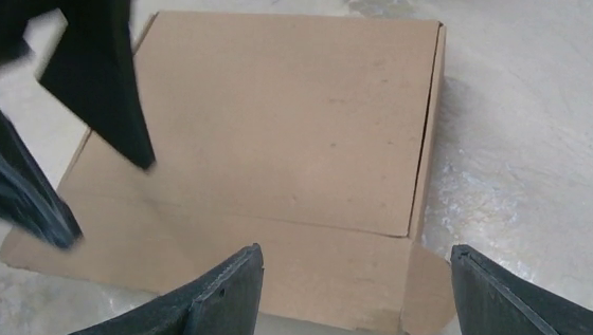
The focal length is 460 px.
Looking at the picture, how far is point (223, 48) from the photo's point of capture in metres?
0.388

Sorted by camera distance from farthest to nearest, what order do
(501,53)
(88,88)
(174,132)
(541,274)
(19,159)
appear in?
(501,53) → (174,132) → (541,274) → (88,88) → (19,159)

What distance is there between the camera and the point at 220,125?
35.0 cm

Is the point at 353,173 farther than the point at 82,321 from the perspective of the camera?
No

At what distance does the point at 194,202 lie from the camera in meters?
0.323

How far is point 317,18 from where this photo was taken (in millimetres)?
379

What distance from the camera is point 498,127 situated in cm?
35.9

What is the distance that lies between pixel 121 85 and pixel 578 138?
0.324 metres

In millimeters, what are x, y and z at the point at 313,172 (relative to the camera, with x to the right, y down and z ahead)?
(13, 4, 309)

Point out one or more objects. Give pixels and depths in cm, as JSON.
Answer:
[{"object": "box", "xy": [297, 147], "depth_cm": 32.3}]

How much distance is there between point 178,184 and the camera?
0.333 meters

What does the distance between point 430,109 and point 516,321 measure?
244mm

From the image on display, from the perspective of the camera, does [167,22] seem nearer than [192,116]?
No

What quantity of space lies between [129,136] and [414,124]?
176mm

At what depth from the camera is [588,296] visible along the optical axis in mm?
284

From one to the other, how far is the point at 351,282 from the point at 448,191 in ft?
0.412

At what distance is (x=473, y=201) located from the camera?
336mm

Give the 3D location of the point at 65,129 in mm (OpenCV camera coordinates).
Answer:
(-220, -37, 477)
